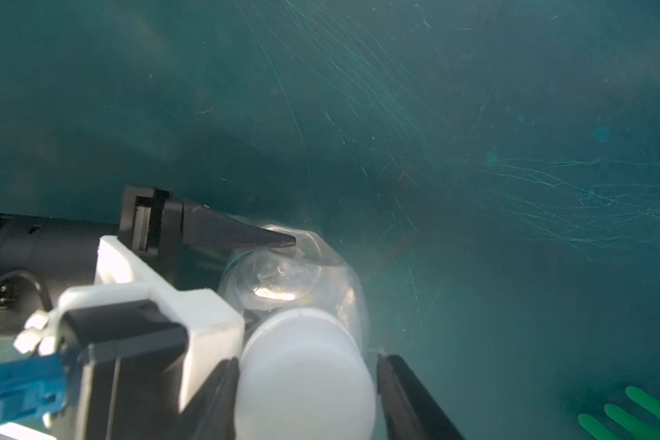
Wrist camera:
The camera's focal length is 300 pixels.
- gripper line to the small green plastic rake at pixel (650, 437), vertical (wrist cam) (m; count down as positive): 0.190
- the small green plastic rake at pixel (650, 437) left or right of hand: right
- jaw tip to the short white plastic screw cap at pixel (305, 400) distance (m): 0.009
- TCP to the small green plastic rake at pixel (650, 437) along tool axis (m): 0.087
